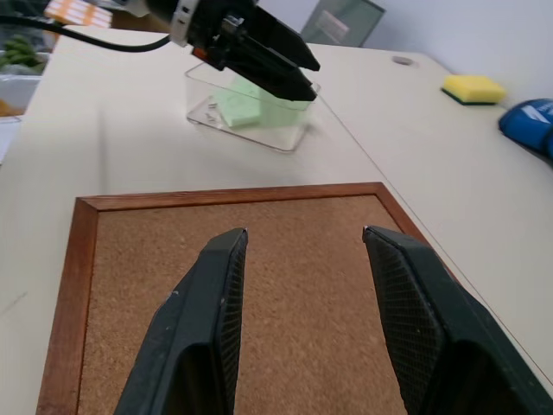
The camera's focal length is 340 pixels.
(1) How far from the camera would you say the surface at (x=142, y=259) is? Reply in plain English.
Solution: In camera coordinates, the surface at (x=142, y=259) has a depth of 0.239 m.
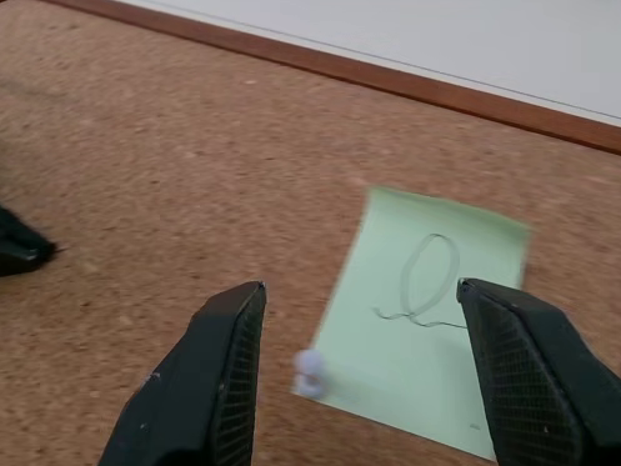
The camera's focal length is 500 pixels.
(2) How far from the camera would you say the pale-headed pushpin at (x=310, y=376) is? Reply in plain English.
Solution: In camera coordinates, the pale-headed pushpin at (x=310, y=376) has a depth of 0.116 m.
